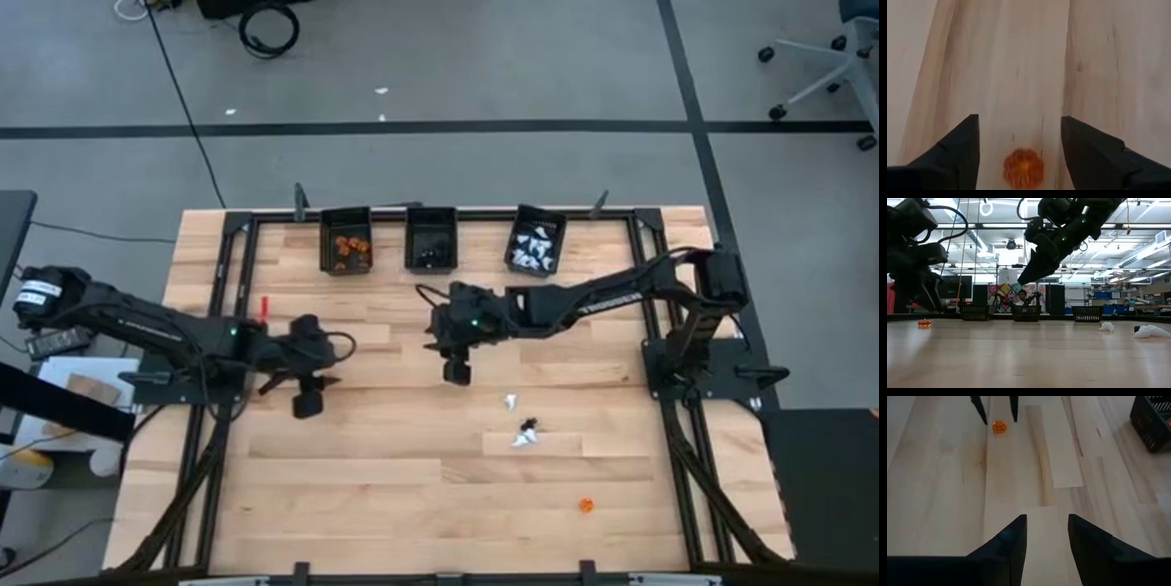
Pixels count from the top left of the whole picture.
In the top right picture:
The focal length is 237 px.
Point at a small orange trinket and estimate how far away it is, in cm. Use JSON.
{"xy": [1024, 168], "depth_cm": 13.3}
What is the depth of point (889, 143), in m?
0.142
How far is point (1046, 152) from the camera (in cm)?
14.0
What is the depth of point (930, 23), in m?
0.163
